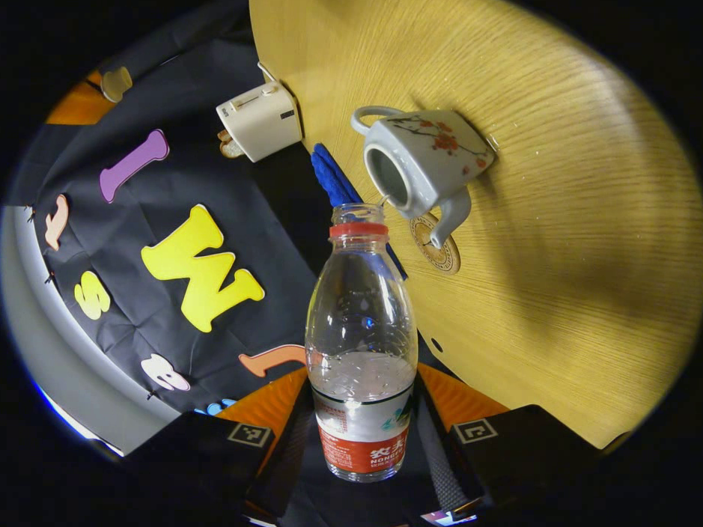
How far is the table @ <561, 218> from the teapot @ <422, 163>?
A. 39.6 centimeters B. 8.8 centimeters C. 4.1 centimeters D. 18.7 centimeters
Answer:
B
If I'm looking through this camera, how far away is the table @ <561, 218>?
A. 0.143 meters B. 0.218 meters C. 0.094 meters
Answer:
C
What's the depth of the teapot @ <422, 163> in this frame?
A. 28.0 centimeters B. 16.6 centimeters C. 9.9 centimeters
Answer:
C
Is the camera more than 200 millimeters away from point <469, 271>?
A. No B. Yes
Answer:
B
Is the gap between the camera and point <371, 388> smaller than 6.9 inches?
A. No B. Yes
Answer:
B
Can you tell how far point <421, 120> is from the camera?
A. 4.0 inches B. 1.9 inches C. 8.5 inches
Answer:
A
